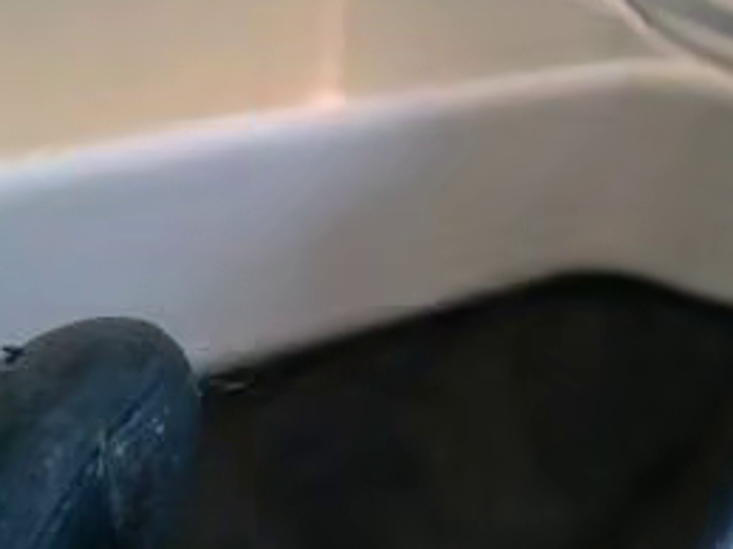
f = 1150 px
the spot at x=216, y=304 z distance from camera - 14.1 centimetres
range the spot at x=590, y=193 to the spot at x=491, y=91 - 2.7 centimetres
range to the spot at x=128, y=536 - 8.2 centimetres
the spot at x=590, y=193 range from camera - 15.9 centimetres
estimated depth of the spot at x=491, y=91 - 14.0 centimetres
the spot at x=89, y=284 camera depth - 13.0 centimetres
